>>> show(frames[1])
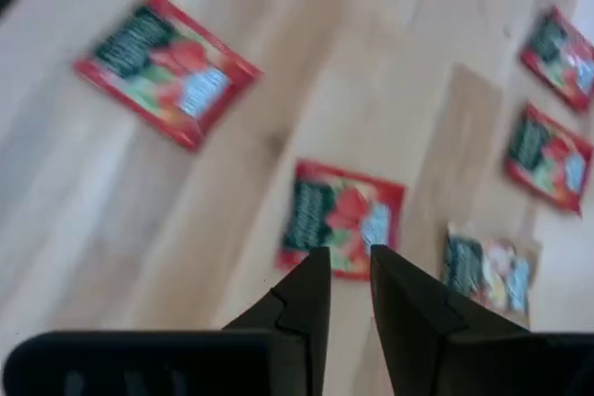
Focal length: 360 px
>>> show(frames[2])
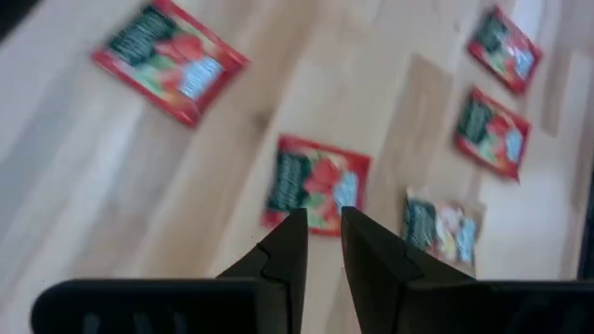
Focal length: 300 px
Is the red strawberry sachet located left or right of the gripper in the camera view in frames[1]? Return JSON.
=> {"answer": "left"}
